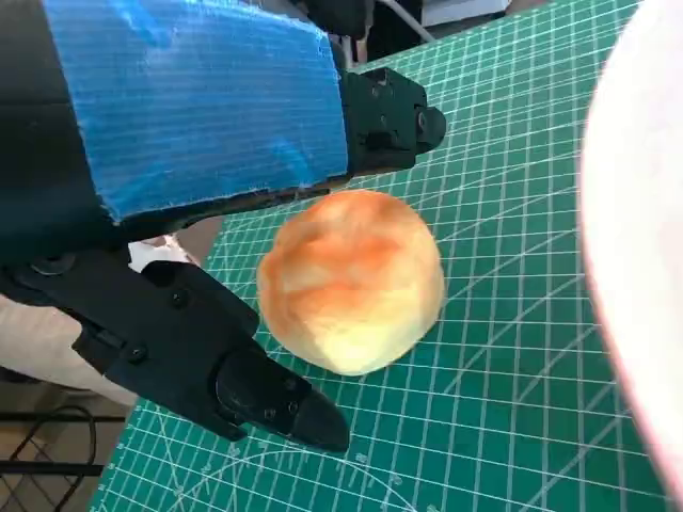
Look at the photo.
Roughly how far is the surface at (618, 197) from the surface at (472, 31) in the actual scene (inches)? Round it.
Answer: 10 in
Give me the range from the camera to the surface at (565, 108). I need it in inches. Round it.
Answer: 8 in
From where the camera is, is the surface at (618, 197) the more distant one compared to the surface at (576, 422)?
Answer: nope
